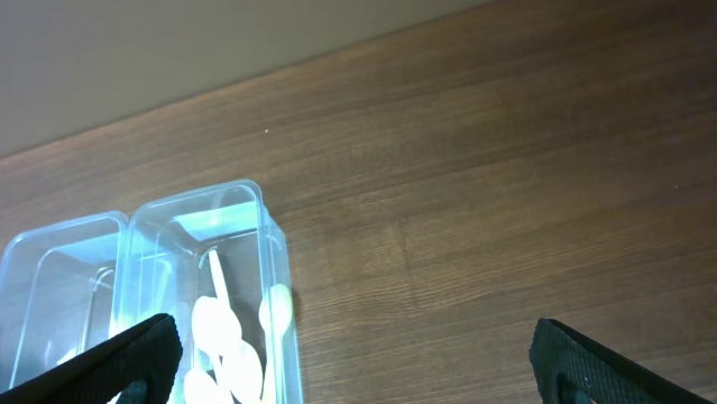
Q1. Tell which is farther away: the surface at x=673, y=104 or the surface at x=165, y=103.
A1. surface at x=165, y=103

Q2. I'm wondering how far the surface at x=673, y=104 is from the surface at x=165, y=103. Measure in centimeters.
A2. 66.6

Q3. how far away is the surface at x=350, y=155 from the camera in this shot
Measure in centimeters.
A3. 45.5

Q4. Distance from the surface at x=60, y=49 to the surface at x=257, y=297? Measure in centimeters.
A4. 38.3

Q5. What's the z-distance of the surface at x=659, y=72 from the camera? Measure in centimeters.
A5. 44.1

Q6. How far do you reckon the surface at x=659, y=72 is from the surface at x=626, y=94? Measure in centimeters.
A6. 5.3

Q7. If I'm looking through this camera, how far away is the surface at x=626, y=94? Measure in centimeters.
A7. 43.5

